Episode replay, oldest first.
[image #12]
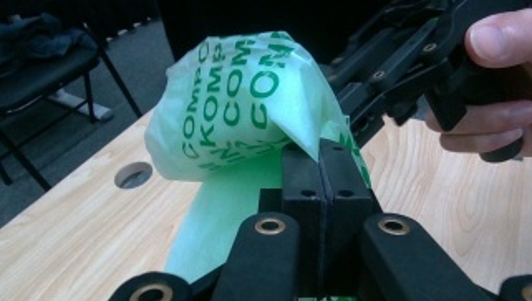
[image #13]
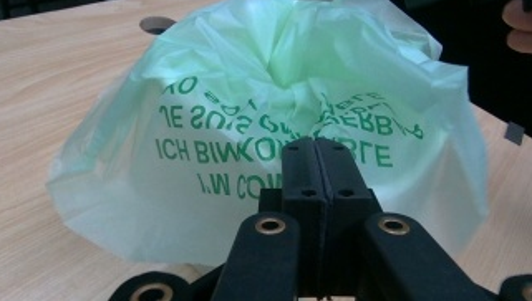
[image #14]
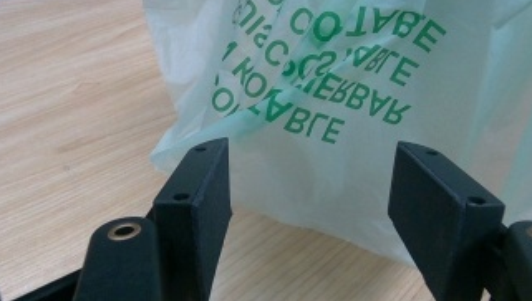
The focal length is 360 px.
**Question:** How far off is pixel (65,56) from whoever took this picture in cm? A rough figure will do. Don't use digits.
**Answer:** thirty-two centimetres

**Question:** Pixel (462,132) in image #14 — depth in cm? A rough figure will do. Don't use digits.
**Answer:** fifteen centimetres

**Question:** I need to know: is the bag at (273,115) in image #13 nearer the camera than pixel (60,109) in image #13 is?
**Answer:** yes

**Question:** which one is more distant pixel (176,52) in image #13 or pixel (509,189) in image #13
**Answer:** pixel (509,189) in image #13

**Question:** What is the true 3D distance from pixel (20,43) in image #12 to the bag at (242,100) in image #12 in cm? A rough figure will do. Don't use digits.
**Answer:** one hundred thirty-one centimetres

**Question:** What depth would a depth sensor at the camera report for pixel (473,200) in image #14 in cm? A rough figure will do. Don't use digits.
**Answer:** eight centimetres

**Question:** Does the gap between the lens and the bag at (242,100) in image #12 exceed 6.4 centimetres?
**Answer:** yes

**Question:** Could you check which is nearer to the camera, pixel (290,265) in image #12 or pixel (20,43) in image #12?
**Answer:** pixel (290,265) in image #12

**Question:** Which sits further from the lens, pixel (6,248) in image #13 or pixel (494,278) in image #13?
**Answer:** pixel (494,278) in image #13

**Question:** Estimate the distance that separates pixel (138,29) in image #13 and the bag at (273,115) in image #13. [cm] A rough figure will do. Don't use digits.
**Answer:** thirty-nine centimetres

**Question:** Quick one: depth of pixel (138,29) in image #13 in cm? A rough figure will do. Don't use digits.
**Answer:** forty-six centimetres

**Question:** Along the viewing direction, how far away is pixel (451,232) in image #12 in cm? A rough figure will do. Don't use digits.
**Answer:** thirty-six centimetres

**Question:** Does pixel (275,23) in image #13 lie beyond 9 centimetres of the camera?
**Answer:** yes

